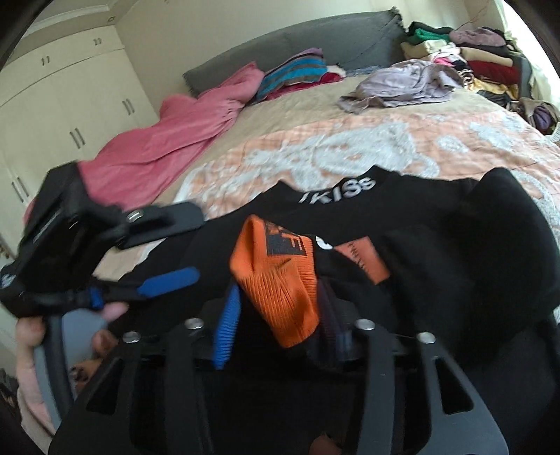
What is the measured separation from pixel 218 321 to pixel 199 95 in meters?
2.307

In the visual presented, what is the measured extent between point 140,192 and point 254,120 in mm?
587

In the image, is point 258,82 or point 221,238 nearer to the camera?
point 221,238

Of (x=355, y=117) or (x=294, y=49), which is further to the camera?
(x=294, y=49)

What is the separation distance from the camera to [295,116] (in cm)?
68.9

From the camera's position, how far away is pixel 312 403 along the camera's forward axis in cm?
10.0

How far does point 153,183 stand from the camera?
1.907ft

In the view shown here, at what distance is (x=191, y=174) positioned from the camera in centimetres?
46.9

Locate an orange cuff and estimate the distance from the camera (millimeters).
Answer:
(277,280), 112 millimeters

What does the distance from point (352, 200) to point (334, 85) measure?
1.225m

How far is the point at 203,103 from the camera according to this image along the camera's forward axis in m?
1.059

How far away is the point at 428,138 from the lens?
0.291 metres

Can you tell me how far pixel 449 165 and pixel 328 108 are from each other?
1.767ft

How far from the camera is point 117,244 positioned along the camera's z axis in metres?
0.075

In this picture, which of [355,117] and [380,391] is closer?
[380,391]

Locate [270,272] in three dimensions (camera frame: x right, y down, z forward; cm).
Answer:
(-0.5, 2.3, 11.4)

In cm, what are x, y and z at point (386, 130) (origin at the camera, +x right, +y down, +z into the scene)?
(21.4, -19.7, 35.5)

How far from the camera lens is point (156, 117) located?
219.3 centimetres
